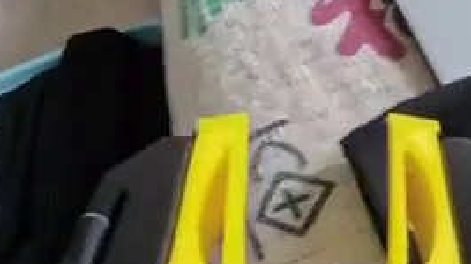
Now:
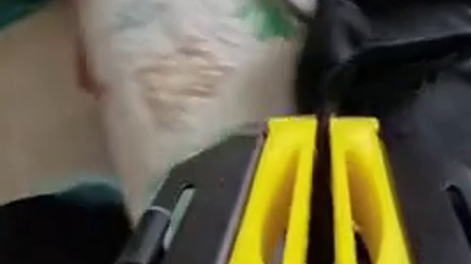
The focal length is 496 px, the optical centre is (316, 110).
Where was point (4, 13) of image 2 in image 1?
out of view
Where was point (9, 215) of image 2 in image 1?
[75, 44]
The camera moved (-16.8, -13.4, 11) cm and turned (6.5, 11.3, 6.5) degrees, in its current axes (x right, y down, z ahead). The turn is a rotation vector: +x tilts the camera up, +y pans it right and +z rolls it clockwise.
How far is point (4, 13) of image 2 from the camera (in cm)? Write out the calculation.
Same point in image 1: out of view, so can't triangulate
Depth ~ 202.6 cm
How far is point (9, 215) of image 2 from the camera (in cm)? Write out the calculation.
Same point in image 1: (75, 44)
Lens distortion: too large to triangulate
Depth ~ 68.9 cm
